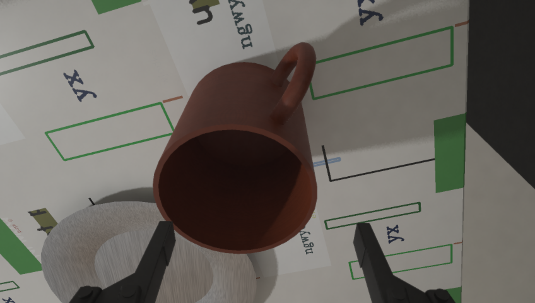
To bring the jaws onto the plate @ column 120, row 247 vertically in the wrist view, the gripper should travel 14.7 cm down.
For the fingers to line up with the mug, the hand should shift 2.2 cm left.
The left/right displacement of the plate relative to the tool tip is 14.4 cm left.
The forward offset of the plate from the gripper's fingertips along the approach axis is 13.0 cm.
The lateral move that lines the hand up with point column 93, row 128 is 13.8 cm left.
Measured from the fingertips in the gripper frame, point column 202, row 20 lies 4.3 cm left, 6.6 cm up and 13.1 cm forward.
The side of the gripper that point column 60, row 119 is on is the left.
